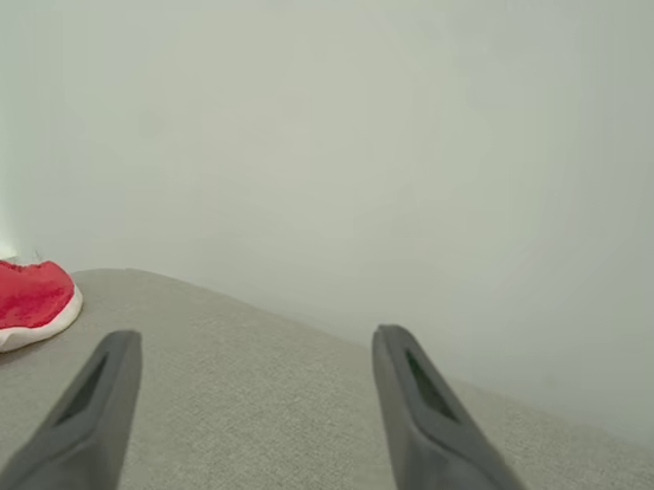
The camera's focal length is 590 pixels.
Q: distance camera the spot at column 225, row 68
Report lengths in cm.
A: I'd estimate 67.8 cm.
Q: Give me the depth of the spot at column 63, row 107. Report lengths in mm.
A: 891 mm or so.
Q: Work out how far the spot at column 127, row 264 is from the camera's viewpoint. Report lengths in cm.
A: Looks like 89.1 cm.
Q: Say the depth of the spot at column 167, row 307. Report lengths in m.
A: Around 0.480 m.
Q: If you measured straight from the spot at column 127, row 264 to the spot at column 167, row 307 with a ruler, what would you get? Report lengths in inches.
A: Just about 17.6 in.
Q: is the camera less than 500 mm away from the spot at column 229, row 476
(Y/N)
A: Y
